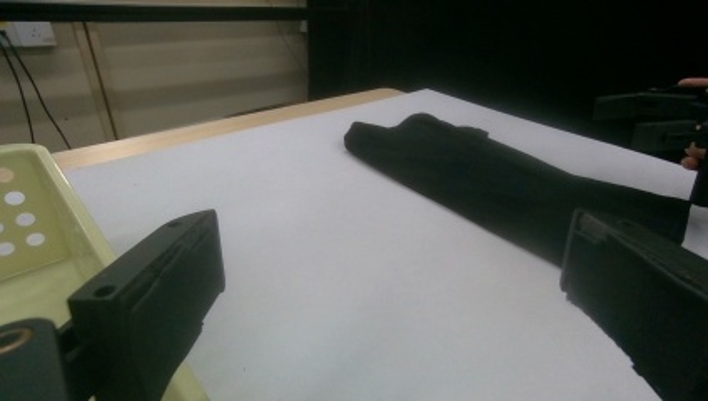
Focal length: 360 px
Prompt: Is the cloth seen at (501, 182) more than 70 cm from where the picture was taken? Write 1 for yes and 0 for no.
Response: 0

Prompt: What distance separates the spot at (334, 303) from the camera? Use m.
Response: 0.244 m

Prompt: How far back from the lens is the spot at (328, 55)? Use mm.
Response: 1543 mm

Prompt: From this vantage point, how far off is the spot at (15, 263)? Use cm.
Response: 23.3 cm

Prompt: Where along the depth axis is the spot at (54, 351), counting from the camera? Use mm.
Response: 51 mm

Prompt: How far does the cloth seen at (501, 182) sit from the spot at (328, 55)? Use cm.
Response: 132.0 cm

